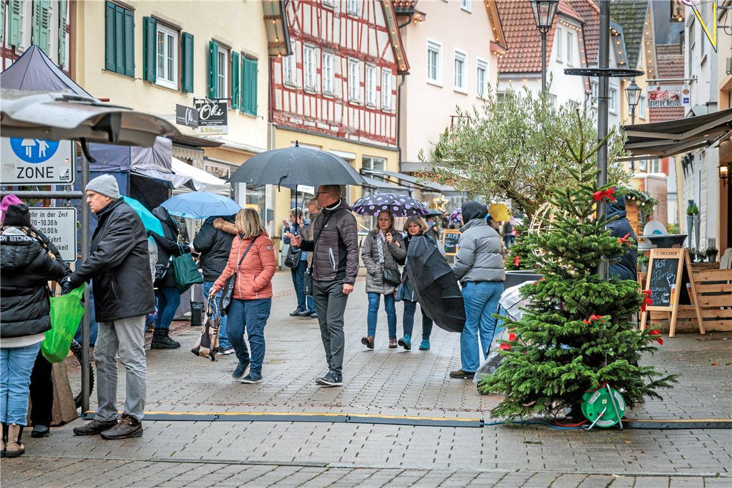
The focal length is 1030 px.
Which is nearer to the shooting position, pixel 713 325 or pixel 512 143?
pixel 713 325

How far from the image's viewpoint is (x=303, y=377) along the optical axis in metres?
10.4

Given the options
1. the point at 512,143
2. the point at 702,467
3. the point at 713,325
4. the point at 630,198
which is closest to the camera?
the point at 702,467

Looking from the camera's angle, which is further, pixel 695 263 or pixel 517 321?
pixel 695 263

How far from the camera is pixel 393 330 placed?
12.9 metres

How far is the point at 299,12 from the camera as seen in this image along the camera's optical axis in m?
30.0

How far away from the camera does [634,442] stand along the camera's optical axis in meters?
7.26

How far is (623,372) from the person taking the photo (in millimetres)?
7617

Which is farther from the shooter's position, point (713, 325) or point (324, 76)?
point (324, 76)

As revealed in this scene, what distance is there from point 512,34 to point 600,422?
43.4 metres

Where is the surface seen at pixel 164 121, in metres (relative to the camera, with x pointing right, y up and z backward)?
(-0.98, 0.60, -4.98)

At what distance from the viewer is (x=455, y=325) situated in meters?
10.7

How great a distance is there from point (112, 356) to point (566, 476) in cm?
351

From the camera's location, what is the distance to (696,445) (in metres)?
7.10

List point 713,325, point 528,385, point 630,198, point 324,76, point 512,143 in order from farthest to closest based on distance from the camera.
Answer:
1. point 324,76
2. point 630,198
3. point 512,143
4. point 713,325
5. point 528,385

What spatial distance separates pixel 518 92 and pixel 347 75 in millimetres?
13471

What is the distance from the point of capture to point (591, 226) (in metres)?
7.86

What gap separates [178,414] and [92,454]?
1.35m

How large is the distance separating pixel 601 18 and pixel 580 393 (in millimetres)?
3065

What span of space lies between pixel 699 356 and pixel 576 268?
4.41 metres

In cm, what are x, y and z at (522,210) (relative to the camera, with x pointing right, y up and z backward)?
(291, 63, -1912)

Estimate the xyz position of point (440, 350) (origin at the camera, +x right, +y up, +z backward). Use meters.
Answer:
(0.91, -1.31, -12.62)

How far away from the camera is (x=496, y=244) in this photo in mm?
10328
